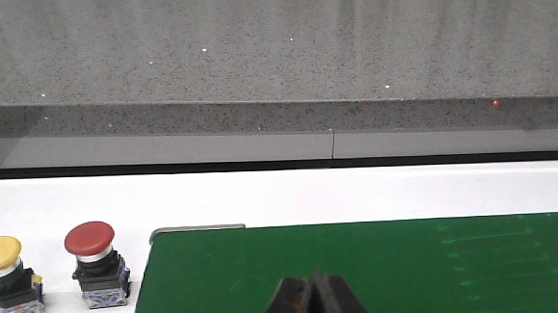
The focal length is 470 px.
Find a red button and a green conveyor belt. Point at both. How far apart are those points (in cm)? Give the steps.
Red button: pixel (89, 239), depth ≈ 38.6 cm
Green conveyor belt: pixel (493, 292), depth ≈ 35.1 cm
Offset in the image plane ≈ 31.7 cm
Depth offset = 38.6 - 35.1 = 3.5 cm
Straight-line distance = √(offset in the image plane² + depth offset²) = √(31.7² + 3.5²) = 31.9 cm
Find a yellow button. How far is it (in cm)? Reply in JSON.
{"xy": [10, 244], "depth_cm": 38.2}
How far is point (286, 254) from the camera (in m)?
0.381
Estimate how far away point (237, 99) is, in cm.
53.3
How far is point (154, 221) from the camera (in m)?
0.517
